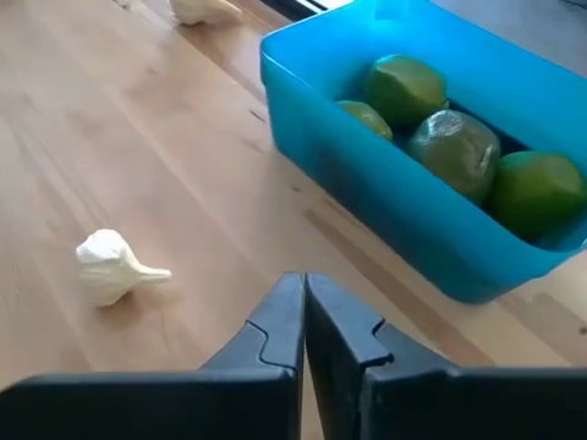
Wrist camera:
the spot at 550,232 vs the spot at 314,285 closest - The spot at 314,285.
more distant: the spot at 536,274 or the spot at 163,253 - The spot at 163,253.
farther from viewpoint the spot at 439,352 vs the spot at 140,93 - The spot at 140,93.
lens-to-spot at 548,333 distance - 8.0 in.
